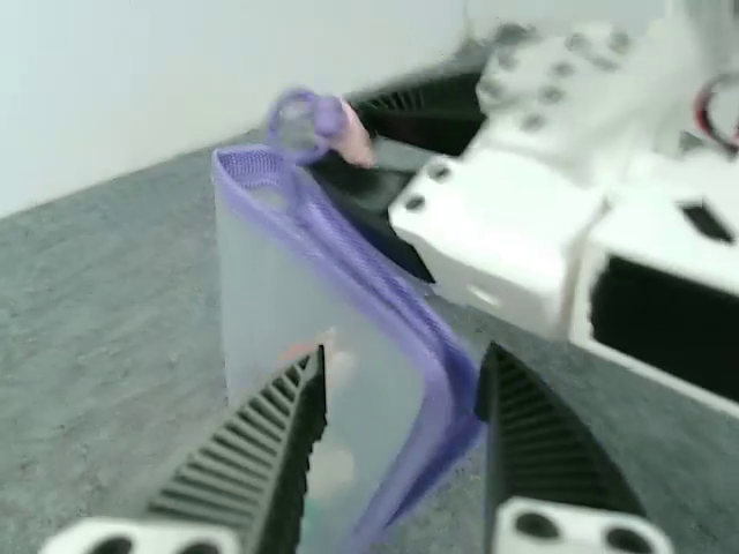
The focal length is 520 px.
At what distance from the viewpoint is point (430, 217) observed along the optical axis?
0.430 feet

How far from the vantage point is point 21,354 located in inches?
14.32

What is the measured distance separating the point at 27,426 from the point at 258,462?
31.9 cm

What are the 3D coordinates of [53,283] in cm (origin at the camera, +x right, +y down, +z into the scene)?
(-24.2, 0.5, 40.4)

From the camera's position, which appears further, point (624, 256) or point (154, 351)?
point (154, 351)

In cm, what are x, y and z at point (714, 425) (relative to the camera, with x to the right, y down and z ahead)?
(24.4, 10.4, 36.7)

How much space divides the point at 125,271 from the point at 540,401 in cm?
38.6

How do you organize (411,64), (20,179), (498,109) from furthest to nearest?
(411,64) > (20,179) > (498,109)

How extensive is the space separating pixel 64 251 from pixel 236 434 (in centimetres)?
39.8

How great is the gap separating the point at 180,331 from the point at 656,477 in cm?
34.2

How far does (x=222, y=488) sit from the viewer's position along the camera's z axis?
83 mm

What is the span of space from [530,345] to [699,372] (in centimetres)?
30.3

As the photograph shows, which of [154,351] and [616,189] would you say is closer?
[616,189]

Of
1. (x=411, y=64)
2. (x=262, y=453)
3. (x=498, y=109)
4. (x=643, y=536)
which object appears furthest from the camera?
(x=411, y=64)

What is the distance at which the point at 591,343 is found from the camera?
0.121m

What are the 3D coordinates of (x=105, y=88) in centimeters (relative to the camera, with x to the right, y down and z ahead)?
(-21.7, -15.7, 43.4)

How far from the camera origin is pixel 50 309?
388mm

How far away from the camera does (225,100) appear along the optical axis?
0.511 meters

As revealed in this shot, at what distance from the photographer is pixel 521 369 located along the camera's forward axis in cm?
11.8

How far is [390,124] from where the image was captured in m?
0.174

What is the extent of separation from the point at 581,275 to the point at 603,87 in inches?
1.85

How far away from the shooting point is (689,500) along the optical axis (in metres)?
0.333
